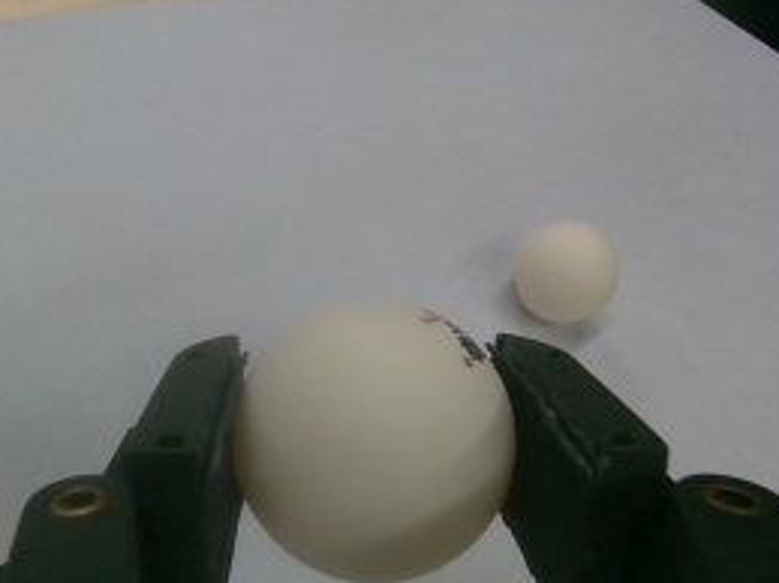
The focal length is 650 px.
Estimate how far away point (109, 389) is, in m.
0.21
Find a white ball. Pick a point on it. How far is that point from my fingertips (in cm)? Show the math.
Where the fingertips would meet: at (363, 386), depth ≈ 11.2 cm
White ball: at (566, 253), depth ≈ 23.6 cm
Forward = object depth - fingertip depth = 23.6 - 11.2 = 12.4 cm
Right of the fingertips ≈ 8.6 cm
Down from the fingertips ≈ -4.1 cm
Straight-line distance = sqrt(forward^2 + right^2 + down^2) = sqrt(12.4^2 + 8.6^2 + (-4.1)^2) = 15.6 cm
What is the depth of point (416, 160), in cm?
30.7
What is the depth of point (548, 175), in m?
0.32
